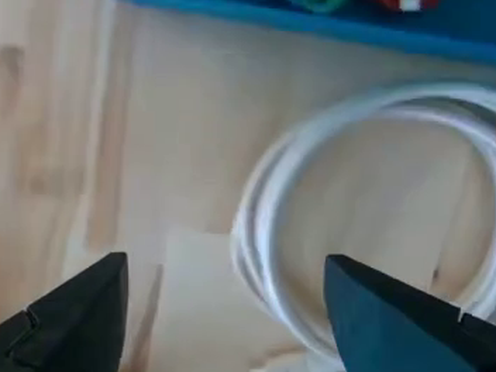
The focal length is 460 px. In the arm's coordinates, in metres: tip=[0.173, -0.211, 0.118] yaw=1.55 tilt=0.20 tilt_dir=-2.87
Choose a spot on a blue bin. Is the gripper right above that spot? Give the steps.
Blue bin: pixel (320, 23)
Spot straight below the gripper: (216, 193)
Offset right in the picture ≈ 0.046 m
Offset up in the picture ≈ 0.082 m
Picture right, in the arm's axes = (cos(yaw), sin(yaw)) = (cos(1.55), sin(1.55)) = (0.021, 1.000)
Picture up, in the arm's axes = (-sin(yaw), cos(yaw)) = (-1.000, 0.021)
Move = offset right × picture right + offset up × picture up = 0.046 × (0.021, 1.000) + 0.082 × (-1.000, 0.021) = (-0.081, 0.048) m
Target = tip + move = (0.173, -0.211) + (-0.081, 0.048) = (0.092, -0.163) m
Distance to move = √((-0.081)² + 0.048²) = 0.094 m
Lined up (within 0.02 m)? 0.094 ≥ 0.02, so no
